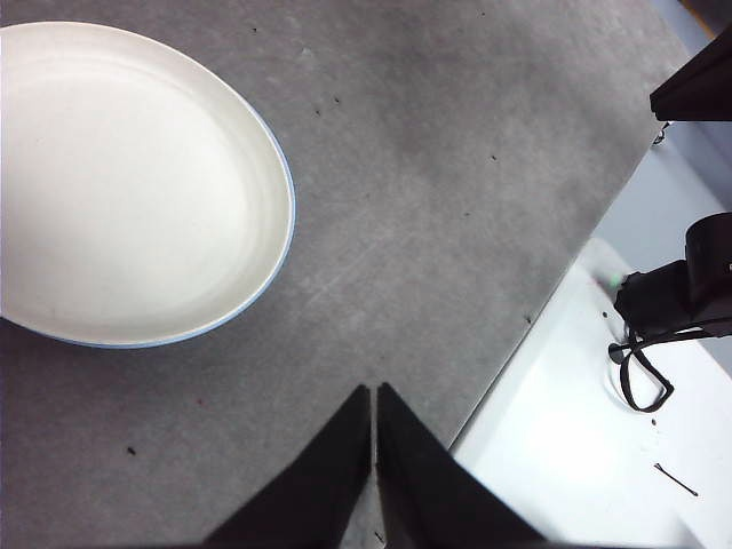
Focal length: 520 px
[request] Could you work out the distance between the spot at <55, 229> and the spot at <498, 334> in centimeters?
[reply] 32.3 centimeters
[request] Could you work out the distance between the spot at <412, 142> and the white plate near <132, 184> in centimeters?
[reply] 24.1 centimeters
[request] Could you work out the distance between the spot at <421, 470> and the spot at <112, 33> in centimeters?
[reply] 32.5 centimeters
[request] Could you work out the distance between the spot at <534, 501> and the spot at <685, 454> in centimeters?
[reply] 19.6 centimeters
[request] Estimate the distance between the camera and the white plate near <132, 184>. (in centimeters)
[reply] 31.0 centimeters
[request] Looking at this photo, is the spot at <112, 33> or the spot at <421, 470> farther from where the picture was taken?
[reply] The spot at <112, 33>
[request] The spot at <685, 454> is how far from the camera in centimeters?
[reply] 48.7 centimeters
